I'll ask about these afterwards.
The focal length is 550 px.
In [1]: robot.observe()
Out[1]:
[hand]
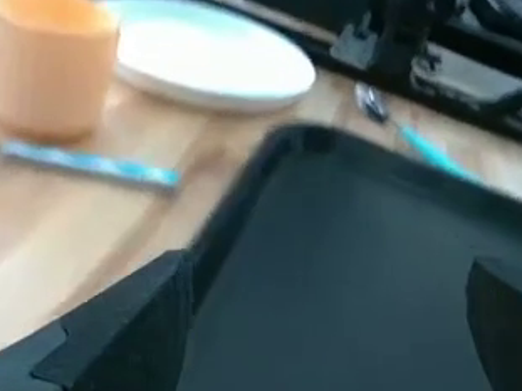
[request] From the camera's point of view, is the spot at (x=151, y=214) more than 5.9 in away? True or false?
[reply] true
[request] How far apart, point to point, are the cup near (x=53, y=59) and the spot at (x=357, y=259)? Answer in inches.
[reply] 10 in
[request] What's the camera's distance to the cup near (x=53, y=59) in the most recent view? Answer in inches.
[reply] 15 in
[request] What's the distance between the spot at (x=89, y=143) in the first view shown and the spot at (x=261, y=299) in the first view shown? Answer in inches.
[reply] 7 in
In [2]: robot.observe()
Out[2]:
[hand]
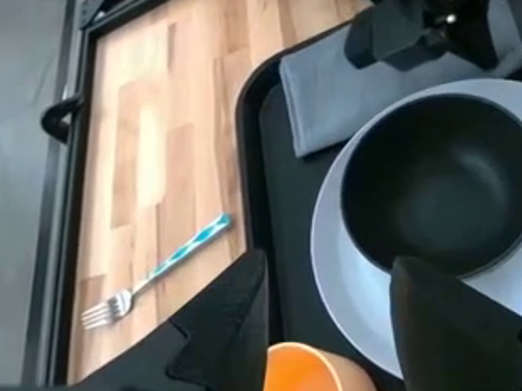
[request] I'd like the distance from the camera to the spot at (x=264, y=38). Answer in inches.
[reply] 26 in
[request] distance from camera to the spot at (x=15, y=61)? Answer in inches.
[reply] 110 in
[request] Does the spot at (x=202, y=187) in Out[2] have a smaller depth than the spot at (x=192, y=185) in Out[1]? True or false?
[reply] false
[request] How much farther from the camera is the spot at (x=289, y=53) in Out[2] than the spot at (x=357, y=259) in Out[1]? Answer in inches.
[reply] 10 in
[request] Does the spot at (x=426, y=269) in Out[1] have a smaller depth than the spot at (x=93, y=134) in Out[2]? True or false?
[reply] true
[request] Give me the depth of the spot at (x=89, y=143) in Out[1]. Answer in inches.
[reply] 16 in
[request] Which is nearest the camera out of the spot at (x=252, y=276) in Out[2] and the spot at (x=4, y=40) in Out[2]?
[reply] the spot at (x=252, y=276) in Out[2]
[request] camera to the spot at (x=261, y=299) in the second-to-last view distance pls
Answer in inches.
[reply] 12 in
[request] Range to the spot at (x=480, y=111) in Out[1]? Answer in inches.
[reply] 28 in
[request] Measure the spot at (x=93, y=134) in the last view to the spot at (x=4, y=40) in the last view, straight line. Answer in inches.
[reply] 101 in
